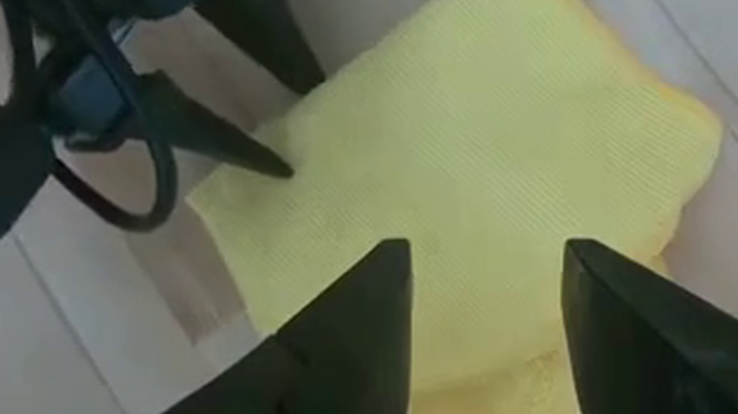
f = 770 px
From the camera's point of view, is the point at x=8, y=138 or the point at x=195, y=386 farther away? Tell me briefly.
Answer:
Farther: the point at x=195, y=386
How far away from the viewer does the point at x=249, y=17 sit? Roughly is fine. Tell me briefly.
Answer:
Roughly 0.28 m from the viewpoint.
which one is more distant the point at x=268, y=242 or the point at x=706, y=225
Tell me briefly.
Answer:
It's the point at x=268, y=242.
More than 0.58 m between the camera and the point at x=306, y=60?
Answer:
No.
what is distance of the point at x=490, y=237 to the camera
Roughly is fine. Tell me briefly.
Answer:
Estimated at 0.28 m.
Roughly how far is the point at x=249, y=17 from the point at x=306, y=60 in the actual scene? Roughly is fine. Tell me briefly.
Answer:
Around 0.03 m.
